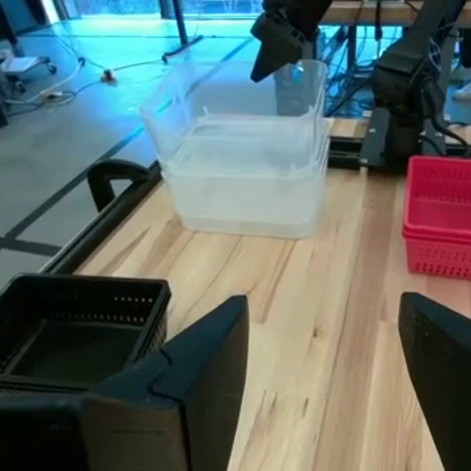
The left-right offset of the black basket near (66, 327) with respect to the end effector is 9.0 in to the left.
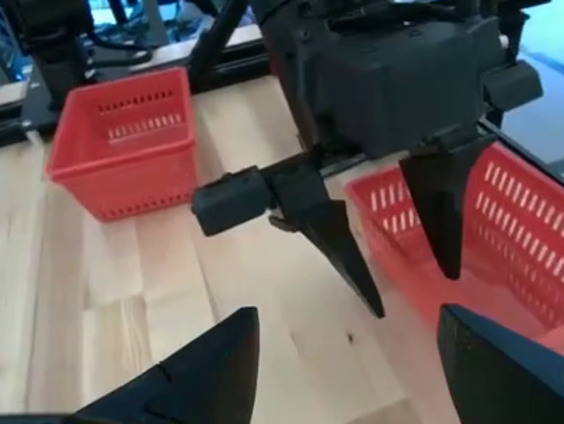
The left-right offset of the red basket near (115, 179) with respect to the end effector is 6.2 in to the left.
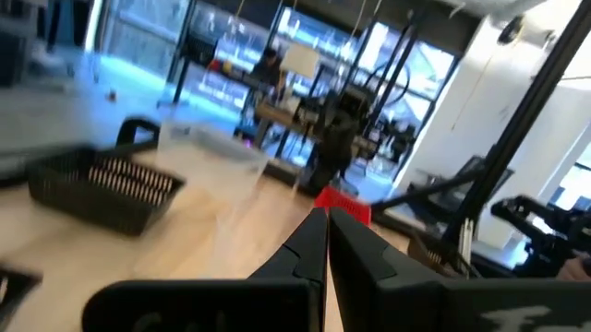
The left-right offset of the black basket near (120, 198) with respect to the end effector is 8.4 in to the left.
